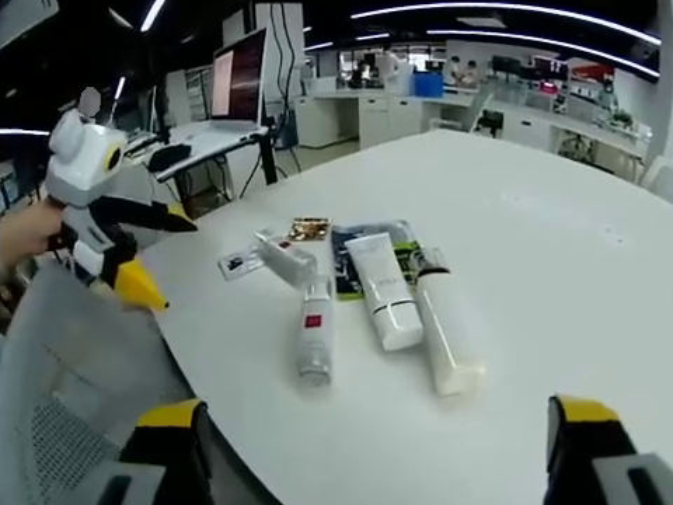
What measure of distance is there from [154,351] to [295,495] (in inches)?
9.12

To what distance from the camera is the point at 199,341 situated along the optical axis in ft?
0.97

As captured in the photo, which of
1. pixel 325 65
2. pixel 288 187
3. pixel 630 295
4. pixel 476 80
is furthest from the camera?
pixel 325 65

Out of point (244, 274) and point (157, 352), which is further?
point (244, 274)

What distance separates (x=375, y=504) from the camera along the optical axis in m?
0.15

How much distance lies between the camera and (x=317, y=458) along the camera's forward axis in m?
0.18

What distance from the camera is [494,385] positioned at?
0.21m

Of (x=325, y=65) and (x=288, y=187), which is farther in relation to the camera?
(x=325, y=65)

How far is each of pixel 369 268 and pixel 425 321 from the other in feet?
0.33

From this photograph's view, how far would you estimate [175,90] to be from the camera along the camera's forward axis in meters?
4.05

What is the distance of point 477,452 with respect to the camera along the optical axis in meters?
0.16

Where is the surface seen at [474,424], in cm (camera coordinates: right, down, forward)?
(10.4, 13.4, 18.3)

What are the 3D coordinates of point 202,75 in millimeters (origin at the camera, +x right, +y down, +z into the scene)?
(-2479, -3136, 4162)

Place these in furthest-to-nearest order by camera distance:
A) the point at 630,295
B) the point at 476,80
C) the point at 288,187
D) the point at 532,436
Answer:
the point at 476,80 → the point at 288,187 → the point at 630,295 → the point at 532,436

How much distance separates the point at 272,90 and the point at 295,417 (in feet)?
14.82

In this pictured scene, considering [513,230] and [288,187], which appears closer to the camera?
[513,230]

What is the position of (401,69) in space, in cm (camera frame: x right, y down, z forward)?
(60.4, -192.5, 259.9)

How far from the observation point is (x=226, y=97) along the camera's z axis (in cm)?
67.1

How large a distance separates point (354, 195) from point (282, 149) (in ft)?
12.22

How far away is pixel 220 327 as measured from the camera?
0.31m

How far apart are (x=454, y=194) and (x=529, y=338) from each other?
357mm

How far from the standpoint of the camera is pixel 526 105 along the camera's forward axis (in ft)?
10.22

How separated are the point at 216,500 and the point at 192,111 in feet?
18.24
